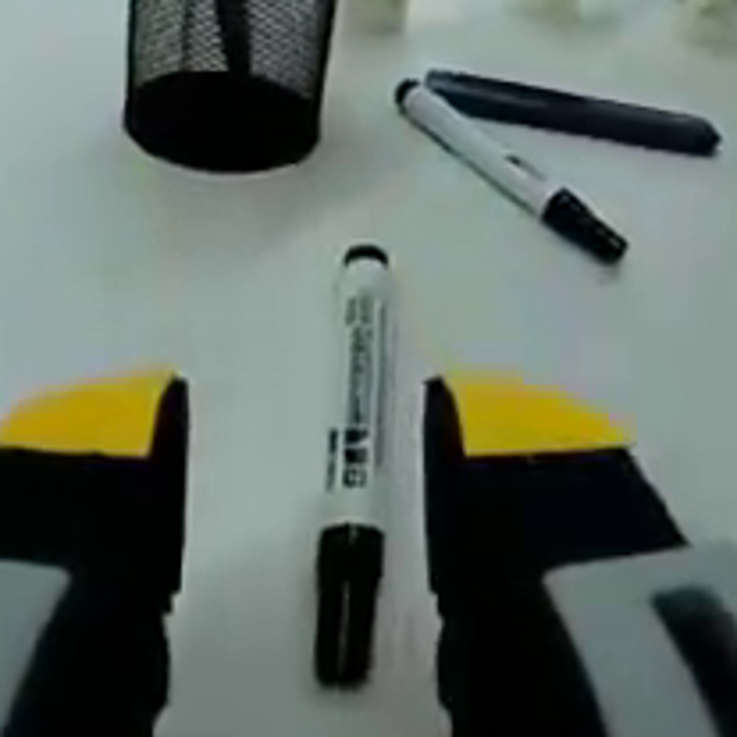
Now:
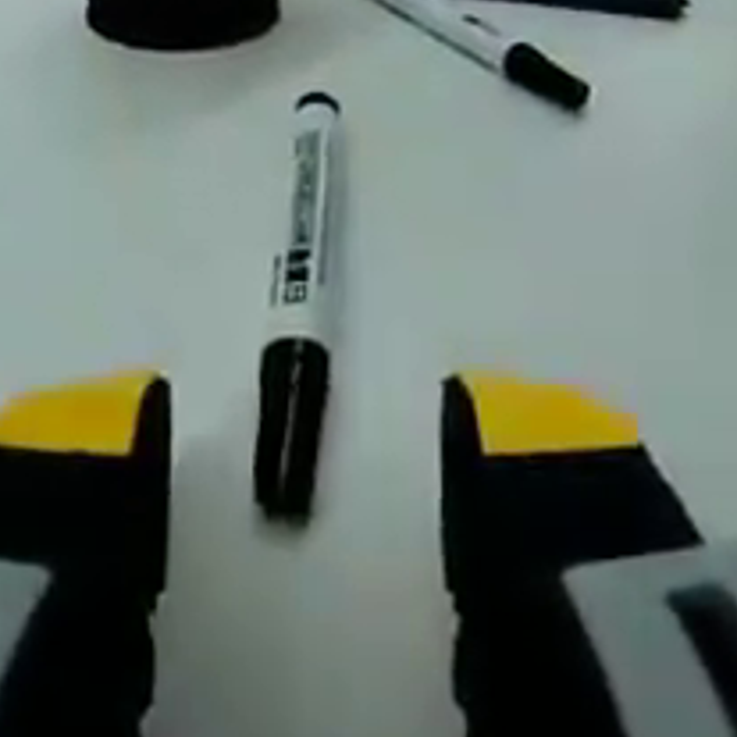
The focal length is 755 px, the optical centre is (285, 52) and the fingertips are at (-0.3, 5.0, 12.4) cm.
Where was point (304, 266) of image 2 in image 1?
[362, 448]
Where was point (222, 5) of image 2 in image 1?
[264, 120]
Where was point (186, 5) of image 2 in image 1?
[227, 115]
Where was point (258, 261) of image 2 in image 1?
[305, 422]
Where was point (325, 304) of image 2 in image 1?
[381, 487]
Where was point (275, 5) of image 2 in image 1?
[317, 124]
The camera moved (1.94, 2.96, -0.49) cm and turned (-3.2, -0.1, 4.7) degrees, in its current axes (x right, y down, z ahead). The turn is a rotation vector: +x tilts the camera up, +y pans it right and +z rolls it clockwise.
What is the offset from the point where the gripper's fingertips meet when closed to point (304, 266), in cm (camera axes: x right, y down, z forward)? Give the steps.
In image 1: (362, 448)
Lens distortion: too large to triangulate
Depth by eye ≈ 16.0 cm
Right of the camera ≈ 0.4 cm
Down from the camera ≈ 4.7 cm
From the fingertips = (right, down, depth) - fingertips = (0.4, 4.7, 16.0) - (-0.3, 5.0, 12.4) = (0.7, -0.3, 3.6) cm
Is that point where the fingertips would close? no
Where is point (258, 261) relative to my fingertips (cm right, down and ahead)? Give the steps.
In image 1: (305, 422)
Lens distortion: too large to triangulate
Depth by eye ≈ 18.0 cm
Right of the camera = (x - centre x) × depth / focal length = (258 - 285) × 18.0 / 755 = -0.6 cm
Down from the camera = (y - centre y) × depth / focal length = (261 - 52) × 18.0 / 755 = 5.0 cm
From the fingertips = (right, down, depth) - fingertips = (-0.6, 5.0, 18.0) - (-0.3, 5.0, 12.4) = (-0.3, 0.0, 5.6) cm
Is that point where the fingertips would close? no
